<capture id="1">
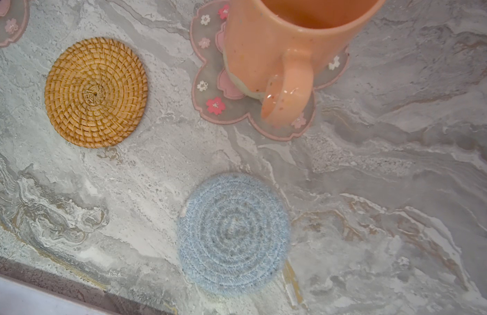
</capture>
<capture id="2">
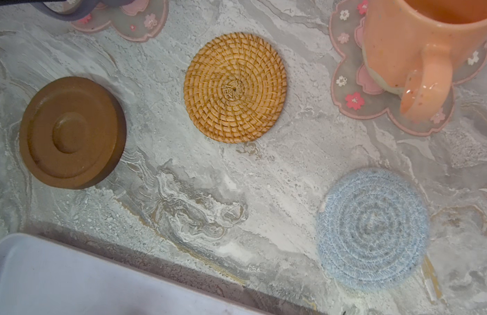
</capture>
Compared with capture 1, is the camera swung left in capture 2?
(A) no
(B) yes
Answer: B
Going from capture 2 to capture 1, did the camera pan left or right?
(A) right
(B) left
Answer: A
